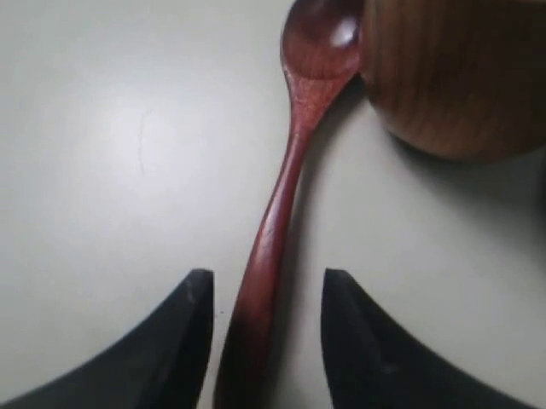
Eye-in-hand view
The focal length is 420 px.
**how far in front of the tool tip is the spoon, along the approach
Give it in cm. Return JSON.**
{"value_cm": 8.5}

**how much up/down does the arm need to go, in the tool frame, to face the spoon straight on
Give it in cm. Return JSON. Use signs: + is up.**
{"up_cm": 6.5}

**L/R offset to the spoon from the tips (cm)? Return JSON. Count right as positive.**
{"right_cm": 2.2}

